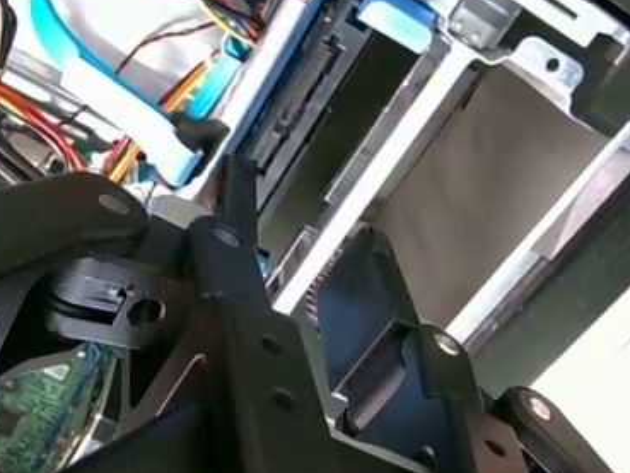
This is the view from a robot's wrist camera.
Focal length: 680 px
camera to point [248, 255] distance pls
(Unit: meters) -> Close to 0.114 m.
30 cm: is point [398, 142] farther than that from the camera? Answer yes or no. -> No
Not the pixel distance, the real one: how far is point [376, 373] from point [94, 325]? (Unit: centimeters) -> It comes to 5.2 cm.
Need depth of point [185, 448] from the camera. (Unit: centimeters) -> Looks like 7.7 cm.
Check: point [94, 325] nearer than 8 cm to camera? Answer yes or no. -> No
